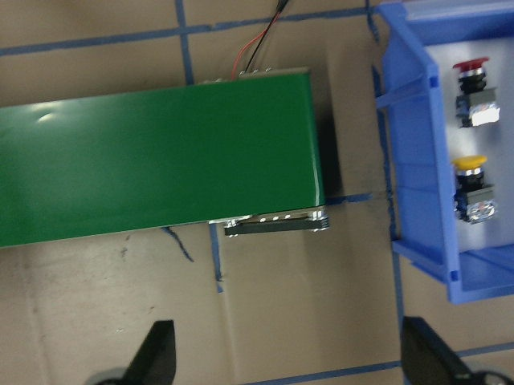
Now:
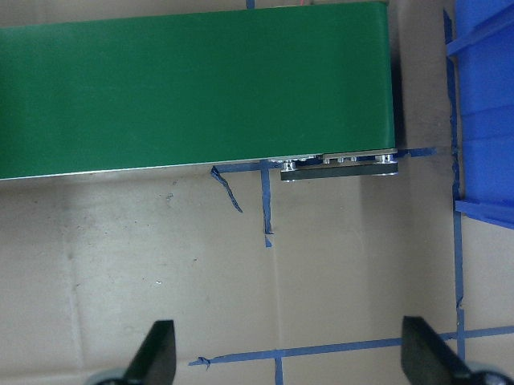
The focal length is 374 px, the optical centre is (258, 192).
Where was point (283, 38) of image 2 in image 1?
[215, 111]
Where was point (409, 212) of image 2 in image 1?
[350, 253]
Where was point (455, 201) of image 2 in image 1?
[392, 242]
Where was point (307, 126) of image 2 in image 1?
[242, 190]
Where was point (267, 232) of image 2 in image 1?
[218, 278]
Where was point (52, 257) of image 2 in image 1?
[18, 312]
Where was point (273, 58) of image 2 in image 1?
[207, 130]
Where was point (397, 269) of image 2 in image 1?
[341, 306]
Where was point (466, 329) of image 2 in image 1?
hidden
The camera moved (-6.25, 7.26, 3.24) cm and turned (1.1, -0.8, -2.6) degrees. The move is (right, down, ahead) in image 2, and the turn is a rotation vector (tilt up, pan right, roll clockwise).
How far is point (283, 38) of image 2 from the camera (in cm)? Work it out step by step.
Same point in image 1: (215, 111)
Lens distortion: small
With the camera's turn undone = (215, 111) rotated by (-1.1, 0.8, 2.6) degrees = (224, 117)
Parallax in y = 117 - 38 = 79 px
Pixels from centre = 117 - 192 = -75 px
Depth = (focal length * move down - pixels from centre * move ahead) / parallax = (374 * 7.26 - (-75) * 3.24) / 79 = (2715.24 - (-243)) / 79 = 2958.24 / 79 = 37.4 cm
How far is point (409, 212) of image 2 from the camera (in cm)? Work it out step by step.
Same point in image 1: (350, 253)
Lens distortion: small
With the camera's turn undone = (350, 253) rotated by (-1.1, 0.8, 2.6) degrees = (353, 265)
Parallax in x = 353 - 409 = -56 px
Pixels from centre = 353 - 258 = 95 px
Depth = (focal length * move right - pixels from centre * move ahead) / parallax = (374 * (-6.25) - 95 * 3.24) / (-56) = (-2337.5 - 307.8) / (-56) = -2645.3 / (-56) = 47.2 cm
